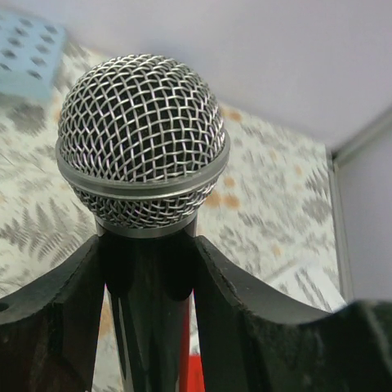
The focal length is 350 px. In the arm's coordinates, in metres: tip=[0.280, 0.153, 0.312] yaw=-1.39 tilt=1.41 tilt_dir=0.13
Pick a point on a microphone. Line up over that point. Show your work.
Microphone: pixel (142, 138)
Spot straight below the gripper: (148, 243)
Gap right in the image ≈ -0.018 m
Gap up in the image ≈ 0.006 m
Image right, in the arm's axes = (cos(yaw), sin(yaw)) = (cos(-1.39), sin(-1.39)) = (0.180, -0.984)
Image up, in the arm's axes = (-sin(yaw), cos(yaw)) = (0.984, 0.180)
Move = gap right × image right + gap up × image up = -0.018 × (0.180, -0.984) + 0.006 × (0.984, 0.180) = (0.003, 0.019) m
Goal = tip + move = (0.280, 0.153) + (0.003, 0.019) = (0.283, 0.172) m
Length of the move = √(0.003² + 0.019²) = 0.019 m
Lined up before the move (within 0.02 m)? 0.019 < 0.02, so yes
